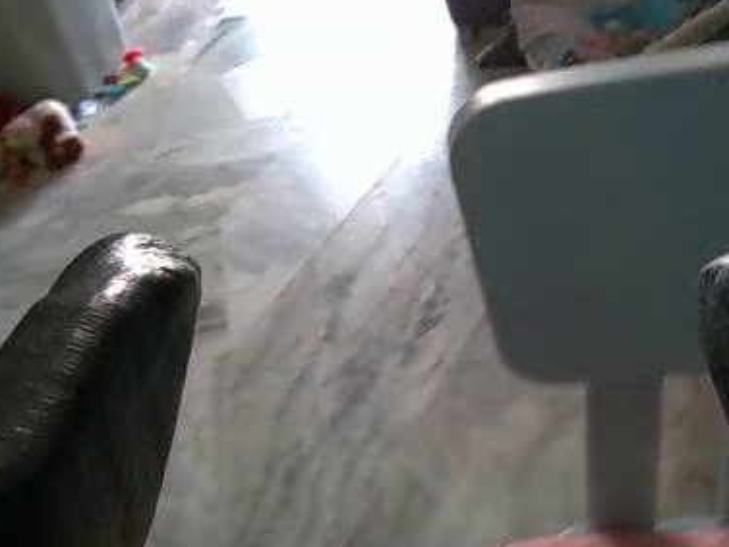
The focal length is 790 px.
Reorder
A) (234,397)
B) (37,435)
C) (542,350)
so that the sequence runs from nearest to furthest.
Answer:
(37,435) < (542,350) < (234,397)

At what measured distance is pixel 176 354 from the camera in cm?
9.6

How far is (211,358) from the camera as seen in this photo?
3.928 feet

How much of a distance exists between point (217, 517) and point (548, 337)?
2.228ft

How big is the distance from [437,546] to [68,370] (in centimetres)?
91.8

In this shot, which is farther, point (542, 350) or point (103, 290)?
point (542, 350)

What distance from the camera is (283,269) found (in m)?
1.307

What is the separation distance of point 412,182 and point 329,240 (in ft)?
0.646

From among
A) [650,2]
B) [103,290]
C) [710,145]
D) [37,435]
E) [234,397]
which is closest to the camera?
[37,435]

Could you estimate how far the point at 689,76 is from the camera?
1.204ft

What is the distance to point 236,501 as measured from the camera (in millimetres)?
1018

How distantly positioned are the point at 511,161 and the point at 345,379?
0.764 metres

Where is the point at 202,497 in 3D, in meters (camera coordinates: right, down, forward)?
(-0.209, 0.288, 1.031)

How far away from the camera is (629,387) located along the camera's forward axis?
1.587 ft

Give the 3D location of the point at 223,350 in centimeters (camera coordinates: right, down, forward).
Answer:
(-21.3, 11.6, 120.3)

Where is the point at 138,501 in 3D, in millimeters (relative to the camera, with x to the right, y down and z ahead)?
(-23, 24, 83)

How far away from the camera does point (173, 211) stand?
57.88 inches

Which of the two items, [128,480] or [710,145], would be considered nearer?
[128,480]

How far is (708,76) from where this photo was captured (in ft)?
1.201

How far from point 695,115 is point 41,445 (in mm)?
374

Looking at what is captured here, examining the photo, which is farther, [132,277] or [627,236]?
[627,236]

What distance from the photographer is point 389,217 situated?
1358 mm

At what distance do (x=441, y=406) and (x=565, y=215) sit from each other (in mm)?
688
